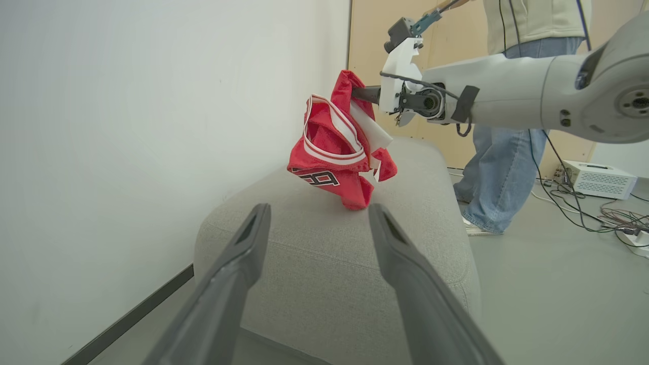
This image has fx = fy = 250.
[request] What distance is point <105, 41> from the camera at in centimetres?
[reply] 50.3
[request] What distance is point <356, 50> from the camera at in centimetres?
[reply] 173.2
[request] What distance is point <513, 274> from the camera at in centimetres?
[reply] 81.9
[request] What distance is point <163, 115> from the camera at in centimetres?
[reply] 66.0
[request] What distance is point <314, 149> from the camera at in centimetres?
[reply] 36.9
